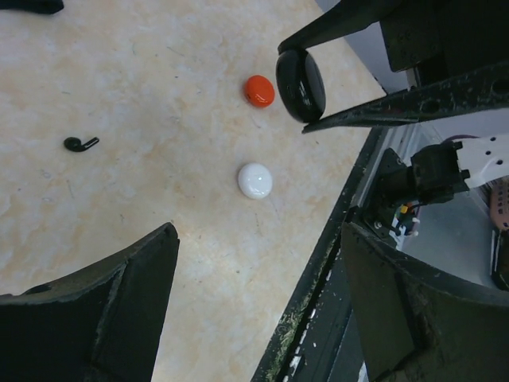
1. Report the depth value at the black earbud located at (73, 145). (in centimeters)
30.9 cm or so.
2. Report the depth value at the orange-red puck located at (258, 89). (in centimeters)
45.5 cm or so.
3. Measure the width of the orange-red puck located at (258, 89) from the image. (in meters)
About 0.048 m across.
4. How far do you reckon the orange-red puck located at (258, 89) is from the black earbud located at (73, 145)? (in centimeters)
It comes to 25.8 cm.
